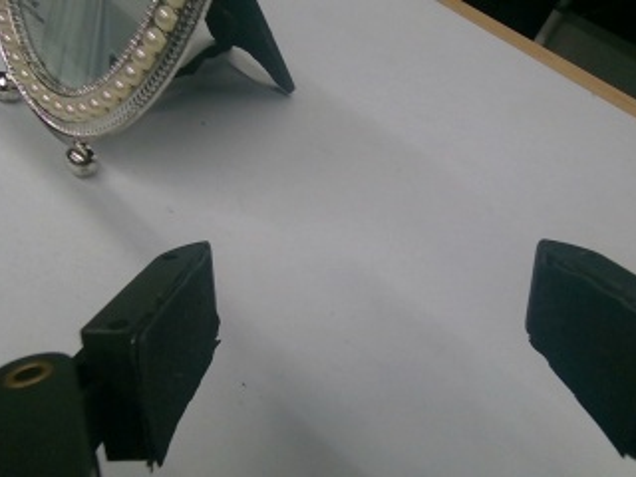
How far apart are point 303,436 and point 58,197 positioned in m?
0.126

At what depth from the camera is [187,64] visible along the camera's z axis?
8.82 inches

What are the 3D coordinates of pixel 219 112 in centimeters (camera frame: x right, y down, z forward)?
(-5.0, -6.4, 22.2)

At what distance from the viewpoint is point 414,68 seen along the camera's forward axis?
30.2 cm

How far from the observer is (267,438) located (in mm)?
132

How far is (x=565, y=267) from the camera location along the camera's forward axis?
81mm

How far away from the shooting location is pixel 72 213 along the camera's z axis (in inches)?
6.50

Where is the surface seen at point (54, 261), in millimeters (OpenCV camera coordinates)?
(-91, 8, 152)

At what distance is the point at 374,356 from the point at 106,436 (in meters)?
0.107

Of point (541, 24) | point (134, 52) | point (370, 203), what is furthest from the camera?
point (541, 24)

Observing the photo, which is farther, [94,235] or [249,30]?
[249,30]

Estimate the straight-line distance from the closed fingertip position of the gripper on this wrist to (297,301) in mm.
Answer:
59

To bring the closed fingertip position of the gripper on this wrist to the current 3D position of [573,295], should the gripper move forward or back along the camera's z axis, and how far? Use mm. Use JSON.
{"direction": "back", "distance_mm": 34}

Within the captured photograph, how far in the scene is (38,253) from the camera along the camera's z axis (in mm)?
152

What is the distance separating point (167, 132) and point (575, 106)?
305 millimetres

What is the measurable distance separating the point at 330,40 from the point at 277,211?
166 millimetres

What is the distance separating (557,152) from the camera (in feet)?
0.924

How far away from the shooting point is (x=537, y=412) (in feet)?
0.525

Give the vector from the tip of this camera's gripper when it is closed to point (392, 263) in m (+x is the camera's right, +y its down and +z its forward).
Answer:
(0.020, 0.004, 0.075)

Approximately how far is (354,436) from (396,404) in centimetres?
1.9

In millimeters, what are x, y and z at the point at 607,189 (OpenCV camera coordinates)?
(186, -31, 269)

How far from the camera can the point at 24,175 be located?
0.560 ft

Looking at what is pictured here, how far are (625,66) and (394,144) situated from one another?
5.472 ft

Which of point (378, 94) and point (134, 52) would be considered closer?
point (134, 52)

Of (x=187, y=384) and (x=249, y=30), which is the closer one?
(x=187, y=384)

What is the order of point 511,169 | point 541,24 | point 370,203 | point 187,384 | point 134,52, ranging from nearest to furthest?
point 187,384 < point 134,52 < point 370,203 < point 511,169 < point 541,24

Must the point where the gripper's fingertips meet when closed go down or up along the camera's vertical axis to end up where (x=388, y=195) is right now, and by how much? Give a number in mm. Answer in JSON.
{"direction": "up", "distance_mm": 28}
